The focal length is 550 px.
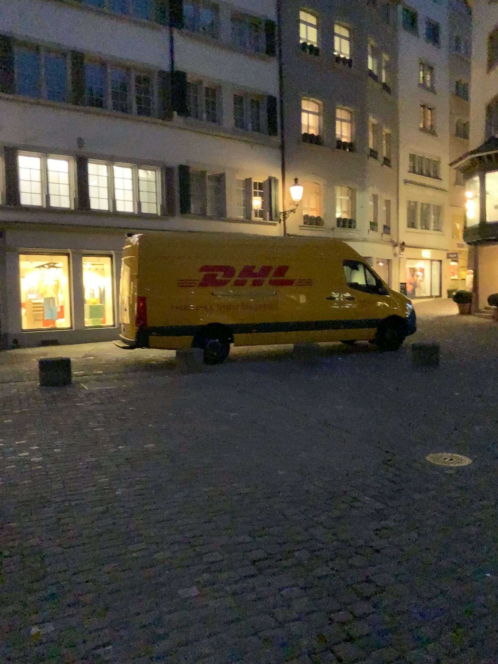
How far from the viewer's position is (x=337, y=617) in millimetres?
2234

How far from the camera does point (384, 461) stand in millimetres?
4152

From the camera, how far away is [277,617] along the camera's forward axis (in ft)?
7.37

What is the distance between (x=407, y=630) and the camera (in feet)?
7.03

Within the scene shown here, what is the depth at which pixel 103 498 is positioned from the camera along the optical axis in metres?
3.59

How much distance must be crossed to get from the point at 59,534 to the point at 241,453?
1.74 metres

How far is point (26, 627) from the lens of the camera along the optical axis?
222 centimetres

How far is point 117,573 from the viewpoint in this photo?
2.62 metres

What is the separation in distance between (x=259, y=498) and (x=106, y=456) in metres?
1.57

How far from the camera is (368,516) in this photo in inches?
125

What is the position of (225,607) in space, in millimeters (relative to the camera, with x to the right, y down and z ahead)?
(-94, 1194, 2324)

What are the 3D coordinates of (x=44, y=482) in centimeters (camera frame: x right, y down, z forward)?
(-146, 113, 393)

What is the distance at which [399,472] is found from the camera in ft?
12.8

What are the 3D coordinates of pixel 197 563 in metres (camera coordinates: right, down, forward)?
(-0.25, 1.17, 2.69)

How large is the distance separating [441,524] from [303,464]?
1.31 m
